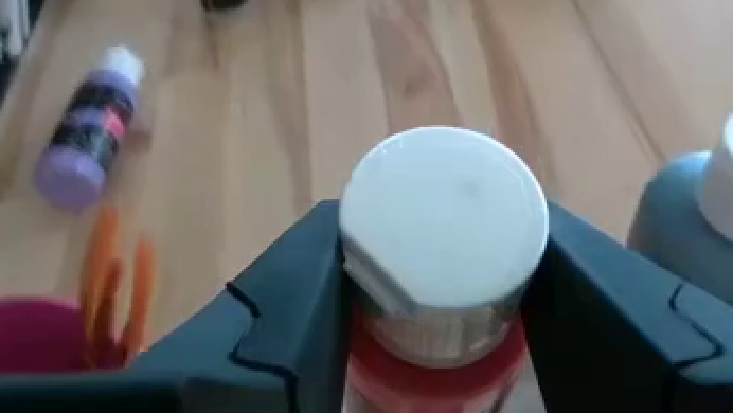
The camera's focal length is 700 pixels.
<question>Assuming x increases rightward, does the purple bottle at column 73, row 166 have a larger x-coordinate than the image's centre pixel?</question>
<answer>no</answer>
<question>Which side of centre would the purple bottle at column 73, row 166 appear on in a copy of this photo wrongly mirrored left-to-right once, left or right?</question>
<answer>right</answer>
